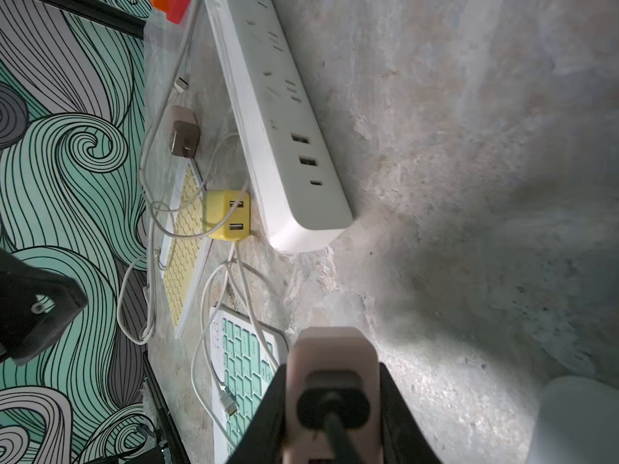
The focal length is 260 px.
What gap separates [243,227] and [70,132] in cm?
59.5

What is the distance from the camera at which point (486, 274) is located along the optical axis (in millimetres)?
97

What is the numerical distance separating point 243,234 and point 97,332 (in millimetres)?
641

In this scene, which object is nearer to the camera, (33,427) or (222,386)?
(222,386)

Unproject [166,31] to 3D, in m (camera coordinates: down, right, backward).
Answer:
(-0.304, -0.230, -0.437)

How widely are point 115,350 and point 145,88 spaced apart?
579mm

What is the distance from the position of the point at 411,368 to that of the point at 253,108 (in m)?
0.146

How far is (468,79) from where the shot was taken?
9.9 centimetres

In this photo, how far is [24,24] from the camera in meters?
0.529

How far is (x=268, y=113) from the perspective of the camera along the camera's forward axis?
0.447 ft

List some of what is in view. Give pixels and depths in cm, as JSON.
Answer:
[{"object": "pink plug adapter", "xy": [331, 354], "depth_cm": 7.3}, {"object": "white power strip", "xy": [282, 132], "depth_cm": 13.6}, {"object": "yellow USB cube", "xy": [226, 214], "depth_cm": 22.0}]

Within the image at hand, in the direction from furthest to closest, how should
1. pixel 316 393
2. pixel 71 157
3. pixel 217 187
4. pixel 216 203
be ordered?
pixel 71 157 → pixel 217 187 → pixel 216 203 → pixel 316 393

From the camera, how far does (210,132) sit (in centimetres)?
30.2

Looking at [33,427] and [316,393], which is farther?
[33,427]

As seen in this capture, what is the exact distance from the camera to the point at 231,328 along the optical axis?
27.2 centimetres

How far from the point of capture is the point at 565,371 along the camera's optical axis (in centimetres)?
8.0

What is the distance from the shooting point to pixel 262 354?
229 mm

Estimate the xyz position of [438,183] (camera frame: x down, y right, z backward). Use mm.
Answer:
(-20, 57, -109)
